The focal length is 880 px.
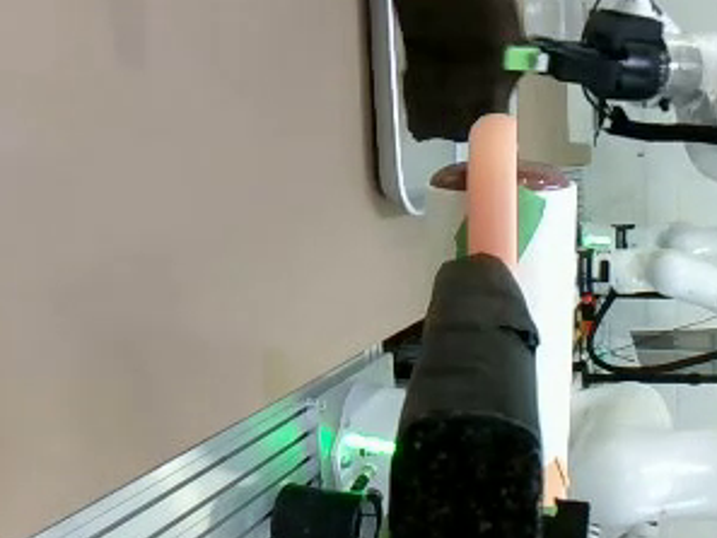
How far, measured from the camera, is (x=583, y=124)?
272.6 centimetres

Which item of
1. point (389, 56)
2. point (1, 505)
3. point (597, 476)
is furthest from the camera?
point (597, 476)

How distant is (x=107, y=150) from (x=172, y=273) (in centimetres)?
9.4

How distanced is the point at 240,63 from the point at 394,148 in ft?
0.778

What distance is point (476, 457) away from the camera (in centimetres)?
10.1

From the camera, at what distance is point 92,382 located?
1.496 ft

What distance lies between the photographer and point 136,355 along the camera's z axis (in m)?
0.491

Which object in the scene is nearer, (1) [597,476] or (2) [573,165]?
(1) [597,476]

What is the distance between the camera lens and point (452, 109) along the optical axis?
80.8 centimetres

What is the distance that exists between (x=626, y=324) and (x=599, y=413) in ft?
6.212

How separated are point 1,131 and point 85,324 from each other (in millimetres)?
115

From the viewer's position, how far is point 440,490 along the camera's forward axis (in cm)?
10.2

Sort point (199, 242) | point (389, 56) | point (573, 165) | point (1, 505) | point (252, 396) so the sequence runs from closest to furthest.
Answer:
point (1, 505), point (199, 242), point (252, 396), point (389, 56), point (573, 165)

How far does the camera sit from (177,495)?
0.758 metres

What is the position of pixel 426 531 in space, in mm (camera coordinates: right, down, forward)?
(8, 32, 102)

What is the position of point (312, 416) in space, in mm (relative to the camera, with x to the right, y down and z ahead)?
(-55, 173, 1021)

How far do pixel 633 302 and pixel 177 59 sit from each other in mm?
2491

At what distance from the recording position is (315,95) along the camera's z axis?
69.4cm

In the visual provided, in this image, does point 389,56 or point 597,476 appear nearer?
point 389,56

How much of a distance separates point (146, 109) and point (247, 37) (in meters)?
0.132

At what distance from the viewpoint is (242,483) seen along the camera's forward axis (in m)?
0.869

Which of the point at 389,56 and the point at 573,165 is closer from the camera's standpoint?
the point at 389,56

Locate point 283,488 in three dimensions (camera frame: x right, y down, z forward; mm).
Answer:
(-84, 243, 946)
